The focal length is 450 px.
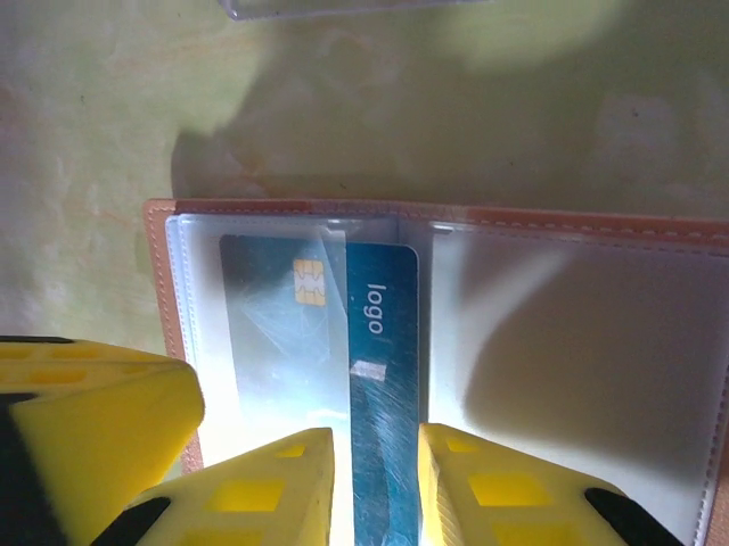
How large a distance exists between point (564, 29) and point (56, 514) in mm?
128

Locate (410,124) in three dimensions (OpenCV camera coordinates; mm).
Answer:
(10, -34, 100)

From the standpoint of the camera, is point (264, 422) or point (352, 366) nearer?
point (352, 366)

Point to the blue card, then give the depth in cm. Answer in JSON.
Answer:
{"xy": [386, 330], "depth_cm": 9.8}

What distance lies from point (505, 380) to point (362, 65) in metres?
0.08

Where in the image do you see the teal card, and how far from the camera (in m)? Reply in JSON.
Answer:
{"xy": [275, 342], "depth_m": 0.115}

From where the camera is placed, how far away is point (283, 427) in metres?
0.12

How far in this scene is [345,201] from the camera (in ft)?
0.36

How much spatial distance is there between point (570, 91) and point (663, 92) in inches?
0.61

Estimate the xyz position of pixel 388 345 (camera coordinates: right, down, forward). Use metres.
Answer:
(0.005, 0.016, 0.099)

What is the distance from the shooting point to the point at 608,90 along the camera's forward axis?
0.08 m

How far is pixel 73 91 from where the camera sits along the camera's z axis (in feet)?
0.48

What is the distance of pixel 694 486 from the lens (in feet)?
0.29

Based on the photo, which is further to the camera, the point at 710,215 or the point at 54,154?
the point at 54,154

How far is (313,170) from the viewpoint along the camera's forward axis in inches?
4.46

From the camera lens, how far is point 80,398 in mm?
81

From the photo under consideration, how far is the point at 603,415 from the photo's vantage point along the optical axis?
0.09 metres

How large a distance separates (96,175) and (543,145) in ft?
0.47

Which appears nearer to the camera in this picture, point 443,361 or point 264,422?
point 443,361
